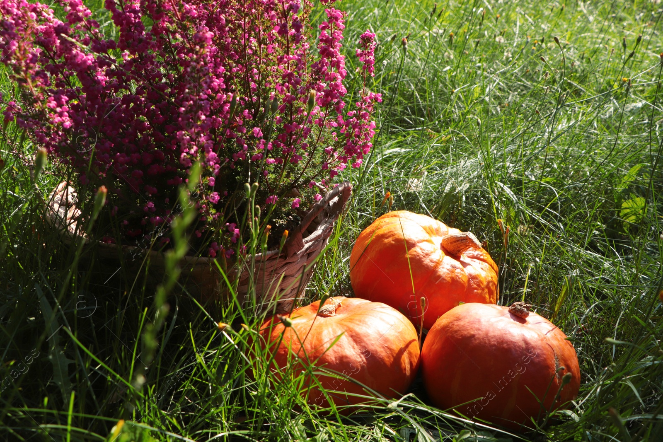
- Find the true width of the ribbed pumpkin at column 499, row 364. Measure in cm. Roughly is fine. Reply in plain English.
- The ribbed pumpkin at column 499, row 364 measures 18 centimetres across.
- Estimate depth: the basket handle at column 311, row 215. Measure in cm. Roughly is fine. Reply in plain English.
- In camera coordinates, the basket handle at column 311, row 215 has a depth of 79 centimetres.
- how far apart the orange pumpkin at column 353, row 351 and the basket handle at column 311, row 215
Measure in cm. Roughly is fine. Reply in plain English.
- Measured point to point, the orange pumpkin at column 353, row 351 and the basket handle at column 311, row 215 are 16 centimetres apart.
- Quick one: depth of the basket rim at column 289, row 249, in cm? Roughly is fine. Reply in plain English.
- In this image, the depth of the basket rim at column 289, row 249 is roughly 78 centimetres.
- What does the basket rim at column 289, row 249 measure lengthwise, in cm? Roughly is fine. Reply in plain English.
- The longest side of the basket rim at column 289, row 249 is approximately 32 centimetres.
